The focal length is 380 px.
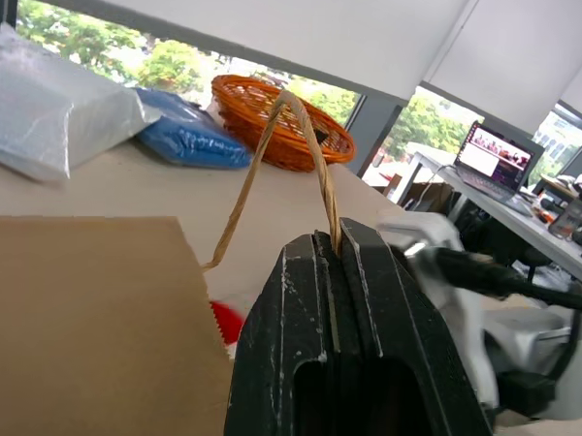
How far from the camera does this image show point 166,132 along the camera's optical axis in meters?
0.440

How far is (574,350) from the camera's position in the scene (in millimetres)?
221

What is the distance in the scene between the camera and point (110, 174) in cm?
41.2

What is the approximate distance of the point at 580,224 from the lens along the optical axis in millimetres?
1262

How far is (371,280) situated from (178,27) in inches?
30.59

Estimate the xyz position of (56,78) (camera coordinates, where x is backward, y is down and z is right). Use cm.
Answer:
(-36.9, -13.6, -22.8)

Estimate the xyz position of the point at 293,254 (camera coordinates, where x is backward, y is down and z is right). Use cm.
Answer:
(-7.6, 0.7, 0.1)

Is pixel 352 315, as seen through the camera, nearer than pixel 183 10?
Yes

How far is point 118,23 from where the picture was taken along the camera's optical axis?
2.101 ft

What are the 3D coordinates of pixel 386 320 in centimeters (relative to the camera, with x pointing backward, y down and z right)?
(-6.0, 1.6, 1.5)

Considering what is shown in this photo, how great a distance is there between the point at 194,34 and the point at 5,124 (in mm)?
492

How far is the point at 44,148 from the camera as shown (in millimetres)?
335

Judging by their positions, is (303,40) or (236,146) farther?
(303,40)

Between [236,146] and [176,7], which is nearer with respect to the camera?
[236,146]

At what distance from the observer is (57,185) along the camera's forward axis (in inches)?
14.16

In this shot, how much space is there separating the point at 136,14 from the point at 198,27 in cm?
12.6

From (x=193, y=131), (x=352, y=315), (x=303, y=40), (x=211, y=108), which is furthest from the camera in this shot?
(x=303, y=40)

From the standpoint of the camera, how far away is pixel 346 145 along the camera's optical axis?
0.679m

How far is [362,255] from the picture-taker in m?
0.073

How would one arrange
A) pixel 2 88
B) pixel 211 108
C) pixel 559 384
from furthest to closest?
pixel 211 108 → pixel 2 88 → pixel 559 384

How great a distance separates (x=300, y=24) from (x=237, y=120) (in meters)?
0.475

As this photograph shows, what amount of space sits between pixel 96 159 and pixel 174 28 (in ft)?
1.329

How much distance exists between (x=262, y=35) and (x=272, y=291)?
891mm
